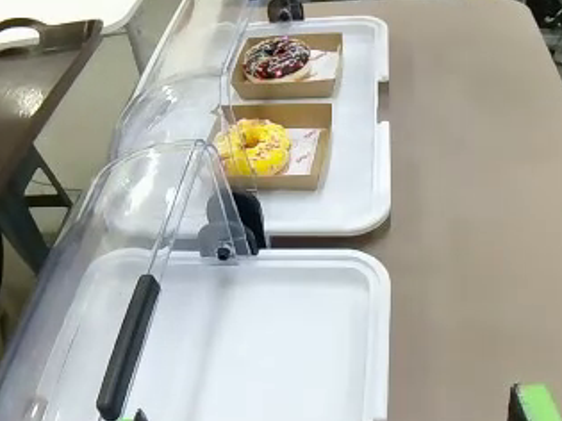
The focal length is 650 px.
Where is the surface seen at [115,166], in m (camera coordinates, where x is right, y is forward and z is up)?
(-0.140, 0.532, 0.037)

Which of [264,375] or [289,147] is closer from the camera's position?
[264,375]

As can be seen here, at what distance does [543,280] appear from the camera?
0.583m

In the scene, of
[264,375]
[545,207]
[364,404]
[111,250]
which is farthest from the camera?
[545,207]

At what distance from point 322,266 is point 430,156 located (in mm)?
220

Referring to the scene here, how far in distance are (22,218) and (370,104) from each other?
1.249 m

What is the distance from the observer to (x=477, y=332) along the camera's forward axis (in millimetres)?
553

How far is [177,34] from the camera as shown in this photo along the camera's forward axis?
657mm

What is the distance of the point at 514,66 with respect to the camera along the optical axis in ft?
2.786

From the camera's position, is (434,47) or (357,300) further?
(434,47)

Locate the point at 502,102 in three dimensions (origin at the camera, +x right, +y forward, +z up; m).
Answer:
(0.284, 0.792, 0.140)

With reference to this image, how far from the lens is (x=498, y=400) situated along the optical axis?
0.502 m

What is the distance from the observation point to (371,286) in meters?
0.576

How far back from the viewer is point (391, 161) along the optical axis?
0.732 metres

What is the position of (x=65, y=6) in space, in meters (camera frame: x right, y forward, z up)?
(-0.456, 1.273, 0.435)

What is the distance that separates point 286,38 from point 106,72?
6.531ft

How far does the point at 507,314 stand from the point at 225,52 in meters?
0.357

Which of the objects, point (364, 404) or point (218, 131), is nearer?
point (364, 404)

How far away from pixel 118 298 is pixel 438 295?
31.1 cm

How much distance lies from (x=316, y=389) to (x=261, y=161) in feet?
0.928

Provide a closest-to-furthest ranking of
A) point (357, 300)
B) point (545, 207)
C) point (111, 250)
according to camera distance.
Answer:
point (111, 250) < point (357, 300) < point (545, 207)

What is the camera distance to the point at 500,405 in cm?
49.8

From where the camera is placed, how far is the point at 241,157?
0.716m
